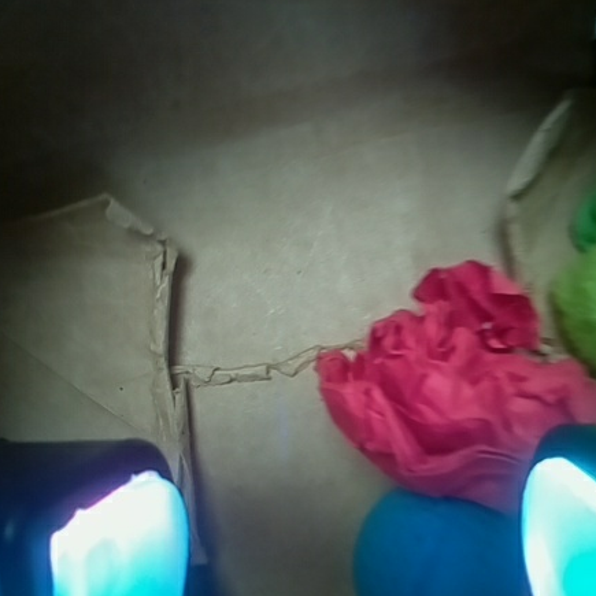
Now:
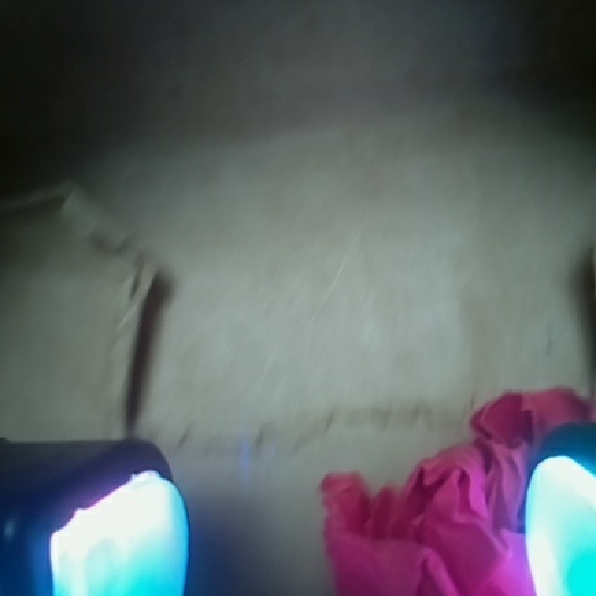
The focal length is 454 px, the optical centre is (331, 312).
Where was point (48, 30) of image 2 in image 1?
[71, 70]
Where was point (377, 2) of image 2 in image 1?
[328, 19]
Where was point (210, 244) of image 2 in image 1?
[216, 225]
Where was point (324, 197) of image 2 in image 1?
[300, 180]
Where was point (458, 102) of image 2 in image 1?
[402, 91]
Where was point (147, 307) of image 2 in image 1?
[174, 278]
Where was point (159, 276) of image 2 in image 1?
[180, 253]
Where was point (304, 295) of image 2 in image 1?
[292, 258]
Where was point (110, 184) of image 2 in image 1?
[131, 183]
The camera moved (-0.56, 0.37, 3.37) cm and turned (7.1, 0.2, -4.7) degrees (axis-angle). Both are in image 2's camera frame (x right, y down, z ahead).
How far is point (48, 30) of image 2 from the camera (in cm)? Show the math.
Same point in image 1: (71, 70)
Lens distortion: too large to triangulate
Depth by eye ≈ 8.9 cm
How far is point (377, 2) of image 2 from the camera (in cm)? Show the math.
Same point in image 1: (328, 19)
Lens distortion: too large to triangulate
Depth by eye ≈ 9.8 cm
